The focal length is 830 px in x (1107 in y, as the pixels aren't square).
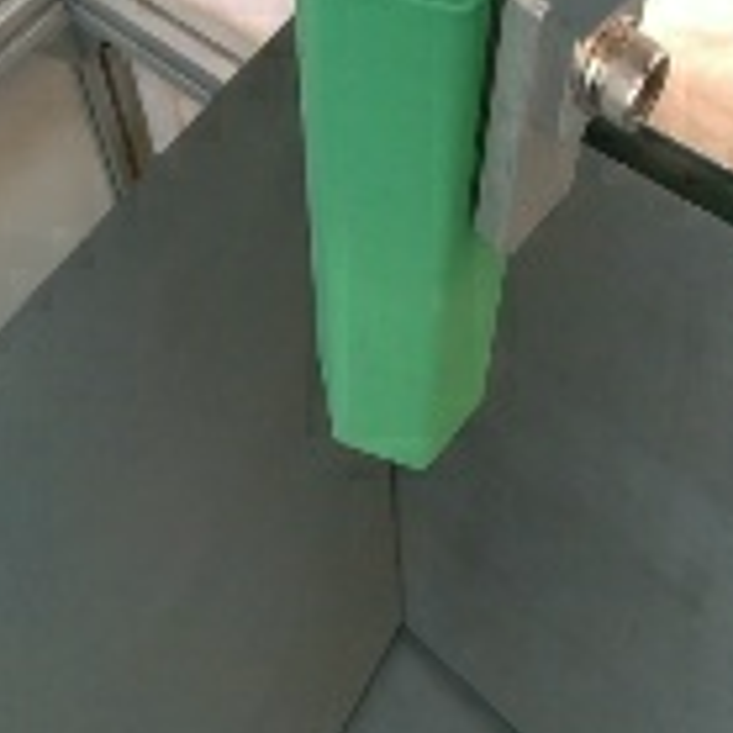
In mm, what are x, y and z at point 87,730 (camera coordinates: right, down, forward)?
(-110, 107, 333)

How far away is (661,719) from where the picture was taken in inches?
14.14

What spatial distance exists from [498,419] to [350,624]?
0.336ft

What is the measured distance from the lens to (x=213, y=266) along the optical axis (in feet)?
1.191

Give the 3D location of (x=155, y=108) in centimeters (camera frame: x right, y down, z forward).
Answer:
(-21.5, -19.8, 83.0)

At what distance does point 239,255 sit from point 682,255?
192 mm

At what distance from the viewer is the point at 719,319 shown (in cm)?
33.8

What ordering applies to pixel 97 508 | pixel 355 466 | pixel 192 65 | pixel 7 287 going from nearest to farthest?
pixel 97 508 < pixel 355 466 < pixel 192 65 < pixel 7 287

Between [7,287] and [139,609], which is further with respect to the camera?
[7,287]

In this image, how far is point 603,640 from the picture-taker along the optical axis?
370 millimetres

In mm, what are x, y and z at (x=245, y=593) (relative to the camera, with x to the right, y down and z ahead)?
(-53, 74, 372)

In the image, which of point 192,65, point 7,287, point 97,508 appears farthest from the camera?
point 7,287

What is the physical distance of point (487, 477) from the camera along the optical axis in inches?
15.42

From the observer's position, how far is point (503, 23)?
0.355 feet

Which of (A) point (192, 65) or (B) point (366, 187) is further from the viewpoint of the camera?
(A) point (192, 65)

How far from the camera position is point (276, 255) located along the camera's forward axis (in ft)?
1.247

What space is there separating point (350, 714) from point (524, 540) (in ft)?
0.351

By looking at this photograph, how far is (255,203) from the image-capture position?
374 millimetres

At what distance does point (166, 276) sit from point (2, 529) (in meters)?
0.098

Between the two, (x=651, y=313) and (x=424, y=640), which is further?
(x=424, y=640)

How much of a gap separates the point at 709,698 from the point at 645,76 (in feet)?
0.979

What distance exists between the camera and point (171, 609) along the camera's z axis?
1.157 feet

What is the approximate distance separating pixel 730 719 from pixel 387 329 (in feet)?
0.868
